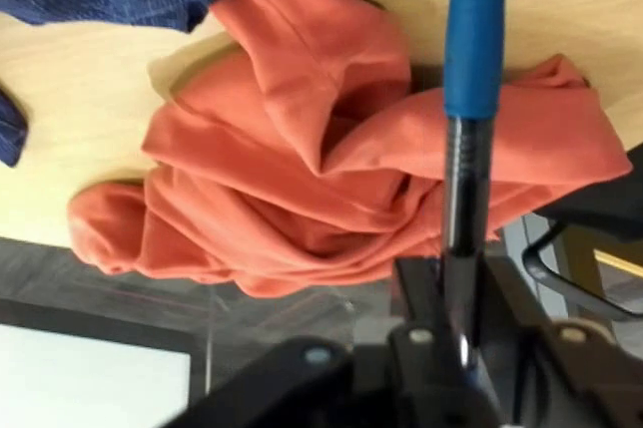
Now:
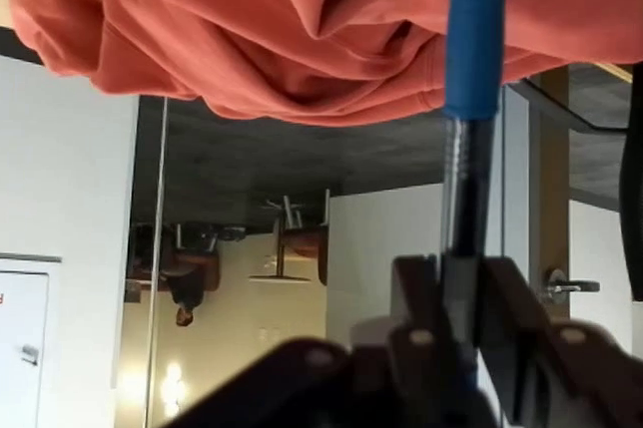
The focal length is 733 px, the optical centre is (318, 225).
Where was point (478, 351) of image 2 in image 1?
moved
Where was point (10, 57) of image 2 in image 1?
[69, 333]
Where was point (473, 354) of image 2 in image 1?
moved
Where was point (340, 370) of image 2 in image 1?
on the gripper
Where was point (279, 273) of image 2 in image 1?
out of view
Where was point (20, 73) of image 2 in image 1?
[78, 347]
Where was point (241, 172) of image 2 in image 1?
out of view
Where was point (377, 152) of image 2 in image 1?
hidden
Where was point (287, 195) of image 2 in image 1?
out of view
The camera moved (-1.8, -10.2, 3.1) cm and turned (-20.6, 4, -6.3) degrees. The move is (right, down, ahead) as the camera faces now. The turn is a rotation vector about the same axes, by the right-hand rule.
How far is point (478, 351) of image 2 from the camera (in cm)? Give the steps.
In image 1: it moved, so can't triangulate
Depth by eye ≈ 16.7 cm
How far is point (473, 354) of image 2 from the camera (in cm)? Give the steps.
In image 1: it moved, so can't triangulate
Depth by eye ≈ 16.6 cm
